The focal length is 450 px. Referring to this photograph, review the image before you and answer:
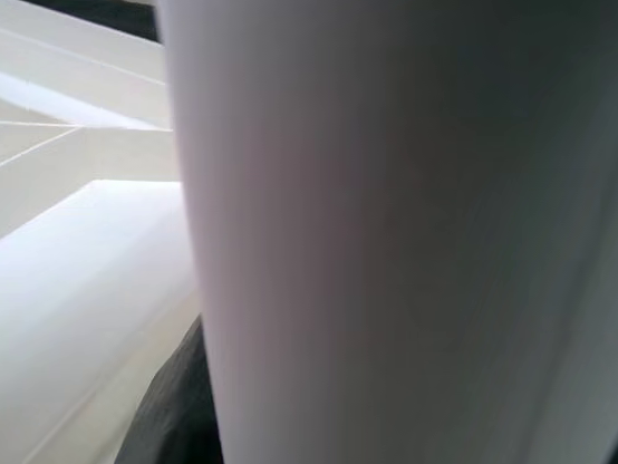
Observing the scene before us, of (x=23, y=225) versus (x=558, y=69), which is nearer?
(x=558, y=69)

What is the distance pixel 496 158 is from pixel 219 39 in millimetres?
49

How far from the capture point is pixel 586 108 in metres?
0.041

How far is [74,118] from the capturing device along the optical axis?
0.288 meters

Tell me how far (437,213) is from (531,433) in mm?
32

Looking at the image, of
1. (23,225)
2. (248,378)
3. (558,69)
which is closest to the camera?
(558,69)

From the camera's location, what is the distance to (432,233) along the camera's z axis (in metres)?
0.046

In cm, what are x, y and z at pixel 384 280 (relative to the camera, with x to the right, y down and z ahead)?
(0.8, 0.5, 4.9)

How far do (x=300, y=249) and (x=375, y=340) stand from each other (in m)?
0.013

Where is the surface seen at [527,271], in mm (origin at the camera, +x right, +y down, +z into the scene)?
(23, 4, 47)

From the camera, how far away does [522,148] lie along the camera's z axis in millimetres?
43

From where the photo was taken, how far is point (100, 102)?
31.2cm

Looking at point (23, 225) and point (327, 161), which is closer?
point (327, 161)

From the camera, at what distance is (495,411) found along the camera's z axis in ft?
0.171

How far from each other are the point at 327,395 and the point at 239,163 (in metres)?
0.030

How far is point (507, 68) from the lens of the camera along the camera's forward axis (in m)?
0.041

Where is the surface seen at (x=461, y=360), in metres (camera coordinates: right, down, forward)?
(0.017, 0.014, 0.050)

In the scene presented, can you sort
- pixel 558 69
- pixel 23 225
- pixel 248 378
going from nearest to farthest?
pixel 558 69, pixel 248 378, pixel 23 225

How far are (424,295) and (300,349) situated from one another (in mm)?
17

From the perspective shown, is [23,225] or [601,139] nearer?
[601,139]

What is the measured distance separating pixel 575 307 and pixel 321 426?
33 mm

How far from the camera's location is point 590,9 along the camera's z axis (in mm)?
39

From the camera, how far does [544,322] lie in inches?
1.92
